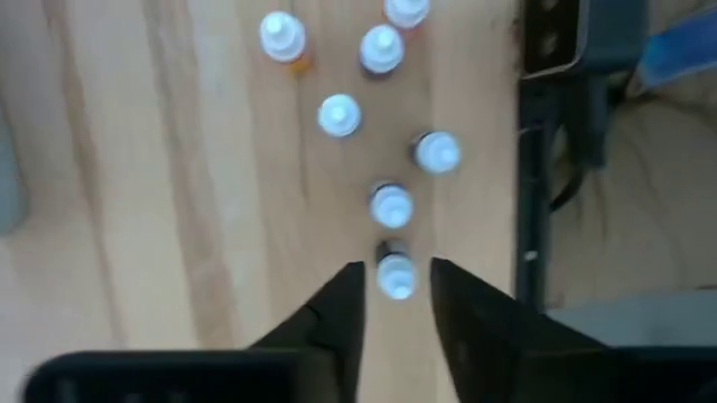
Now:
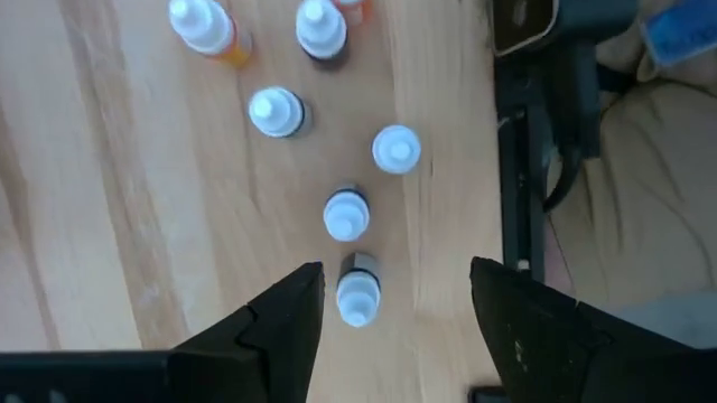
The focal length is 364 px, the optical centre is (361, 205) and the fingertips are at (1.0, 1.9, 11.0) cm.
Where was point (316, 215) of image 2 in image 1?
[358, 205]
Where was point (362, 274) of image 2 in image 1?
[400, 256]
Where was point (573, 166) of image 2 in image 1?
[582, 171]
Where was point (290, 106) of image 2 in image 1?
[355, 112]
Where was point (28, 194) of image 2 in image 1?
[99, 175]
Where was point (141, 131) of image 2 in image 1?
[207, 124]
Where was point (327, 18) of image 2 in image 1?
[394, 45]
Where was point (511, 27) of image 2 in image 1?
[539, 55]
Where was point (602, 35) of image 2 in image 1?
[613, 70]
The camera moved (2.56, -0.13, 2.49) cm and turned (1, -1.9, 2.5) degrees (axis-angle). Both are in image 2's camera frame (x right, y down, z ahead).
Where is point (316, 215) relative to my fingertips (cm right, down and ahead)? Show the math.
In image 1: (358, 205)
Lens distortion: small
Without the rotation = (358, 205) rotated by (-1, 1.9, -2.5) degrees = (370, 211)
Shift in x = 370 - 316 = 54 px
Pixels from centre = 370 - 361 = 9 px
Depth = (focal length * move right - pixels from centre * move ahead) / shift = (364 * 2.56 - 9 * 2.49) / 54 = (931.84 - 22.41) / 54 = 909.43 / 54 = 16.8 cm
Right of the camera = (x - centre x) * depth / focal length = (316 - 361) * 16.8 / 364 = -2.1 cm
Down from the camera = (y - centre y) * depth / focal length = (215 - 205) * 16.8 / 364 = 0.5 cm
Offset = (right, down, depth) - fingertips = (-2.1, 0.5, 16.8) - (1.0, 1.9, 11.0) = (-3.1, -1.4, 5.8) cm
Between the fingers? no
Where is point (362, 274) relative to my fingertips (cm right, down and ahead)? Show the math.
In image 1: (400, 256)
Lens distortion: small
Without the rotation = (400, 256) rotated by (-1, 1.9, -2.5) degrees = (415, 261)
Shift in x = 415 - 362 = 53 px
Pixels from centre = 415 - 361 = 54 px
Depth = (focal length * move right - pixels from centre * move ahead) / shift = (364 * 2.56 - 54 * 2.49) / 53 = (931.84 - 134.46) / 53 = 797.38 / 53 = 15.0 cm
Right of the camera = (x - centre x) * depth / focal length = (362 - 361) * 15.0 / 364 = 0.0 cm
Down from the camera = (y - centre y) * depth / focal length = (274 - 205) * 15.0 / 364 = 2.8 cm
Offset = (right, down, depth) - fingertips = (0.0, 2.8, 15.0) - (1.0, 1.9, 11.0) = (-1.0, 0.9, 4.0) cm
Between the fingers? no
